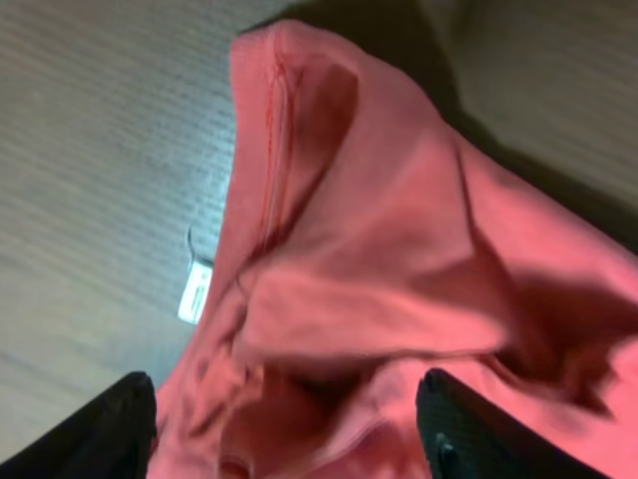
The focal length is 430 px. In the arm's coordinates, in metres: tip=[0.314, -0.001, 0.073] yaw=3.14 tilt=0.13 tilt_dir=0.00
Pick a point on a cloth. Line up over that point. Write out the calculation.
Cloth: pixel (406, 266)
Going straight down, the gripper lands at: (303, 278)
Gap right in the picture ≈ 0.032 m
Gap up in the picture ≈ 0.004 m
Picture right, in the arm's axes = (cos(yaw), sin(yaw)) = (cos(3.14), sin(3.14)) = (-1.000, 0.002)
Picture up, in the arm's axes = (-sin(yaw), cos(yaw)) = (-0.002, -1.000)
Move = gap right × picture right + gap up × picture up = 0.032 × (-1.000, 0.002) + 0.004 × (-0.002, -1.000) = (-0.032, -0.004) m
Goal = tip + move = (0.314, -0.001) + (-0.032, -0.004) = (0.282, -0.005) m
Distance to move = √((-0.032)² + (-0.004)²) = 0.032 m
Lined up to begin with (within 0.02 m)? 0.032 ≥ 0.02, so no
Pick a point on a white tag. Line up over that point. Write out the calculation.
White tag: pixel (196, 292)
Going straight down, the gripper lands at: (303, 278)
Gap right in the picture ≈ -0.050 m
Gap up in the picture ≈ -0.032 m
Picture right, in the arm's axes = (cos(yaw), sin(yaw)) = (cos(3.14), sin(3.14)) = (-1.000, 0.002)
Picture up, in the arm's axes = (-sin(yaw), cos(yaw)) = (-0.002, -1.000)
Move = gap right × picture right + gap up × picture up = -0.050 × (-1.000, 0.002) + (-0.032) × (-0.002, -1.000) = (0.050, 0.032) m
Goal = tip + move = (0.314, -0.001) + (0.050, 0.032) = (0.364, 0.031) m
Distance to move = √(0.050² + 0.032²) = 0.059 m
Lined up to begin with (within 0.02 m)? 0.059 ≥ 0.02, so no
